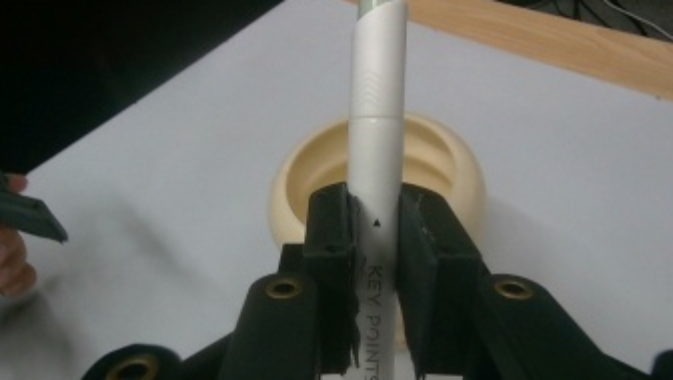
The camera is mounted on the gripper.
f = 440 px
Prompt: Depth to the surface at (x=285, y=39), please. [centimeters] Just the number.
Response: 47.9

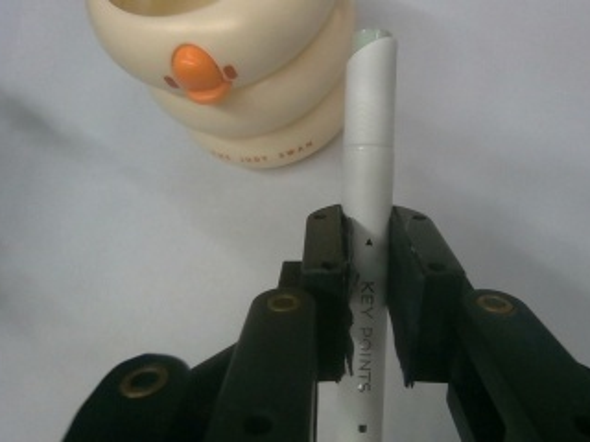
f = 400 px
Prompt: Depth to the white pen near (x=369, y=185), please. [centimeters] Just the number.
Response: 8.3

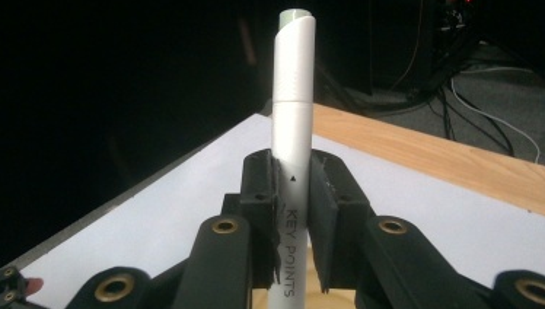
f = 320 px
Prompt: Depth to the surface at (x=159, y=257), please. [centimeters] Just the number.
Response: 35.4

